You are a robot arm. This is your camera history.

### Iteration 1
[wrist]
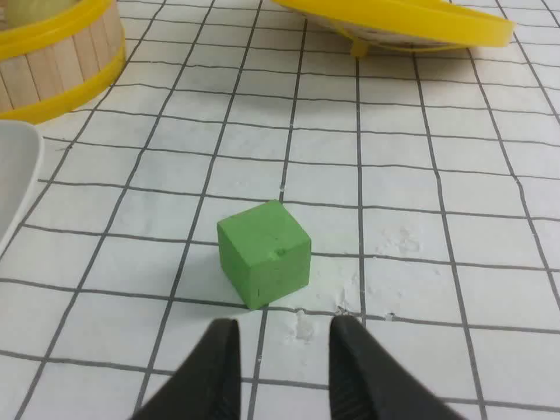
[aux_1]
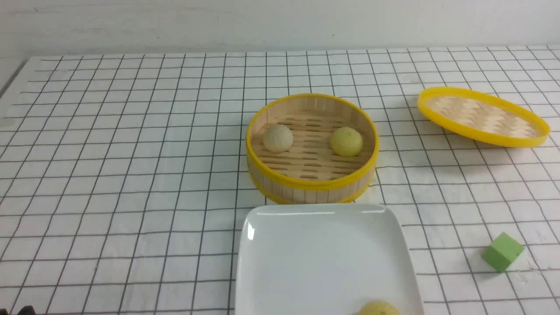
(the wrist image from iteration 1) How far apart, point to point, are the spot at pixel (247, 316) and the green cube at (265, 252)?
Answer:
about 38 millimetres

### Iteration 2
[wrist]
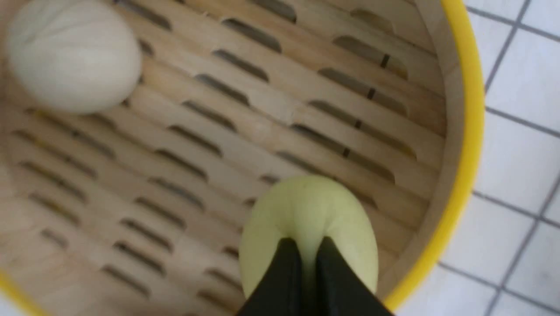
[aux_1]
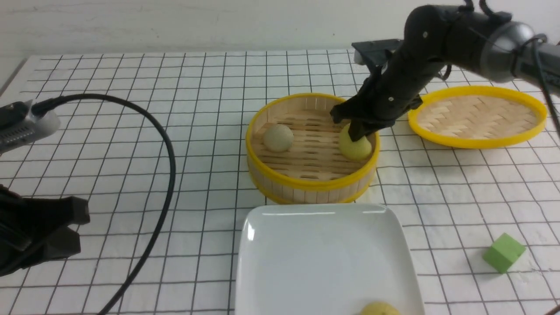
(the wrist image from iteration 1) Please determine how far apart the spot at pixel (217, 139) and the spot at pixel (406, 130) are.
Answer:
about 133 millimetres
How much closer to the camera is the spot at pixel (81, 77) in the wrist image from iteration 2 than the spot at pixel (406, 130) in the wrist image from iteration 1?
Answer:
173 millimetres
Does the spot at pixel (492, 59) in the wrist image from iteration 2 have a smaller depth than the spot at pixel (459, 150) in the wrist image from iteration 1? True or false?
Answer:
true
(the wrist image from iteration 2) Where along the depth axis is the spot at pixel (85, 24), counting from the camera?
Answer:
about 202 millimetres
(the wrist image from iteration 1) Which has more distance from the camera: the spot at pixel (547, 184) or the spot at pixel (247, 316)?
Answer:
the spot at pixel (547, 184)
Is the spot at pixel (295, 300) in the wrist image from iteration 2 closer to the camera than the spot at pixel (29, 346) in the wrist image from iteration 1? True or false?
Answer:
true
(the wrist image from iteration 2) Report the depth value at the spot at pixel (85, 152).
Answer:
about 256 millimetres
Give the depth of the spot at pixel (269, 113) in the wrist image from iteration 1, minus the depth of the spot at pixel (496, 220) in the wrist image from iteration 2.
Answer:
164 millimetres
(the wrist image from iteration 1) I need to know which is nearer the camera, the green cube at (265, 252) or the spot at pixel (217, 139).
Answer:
the green cube at (265, 252)
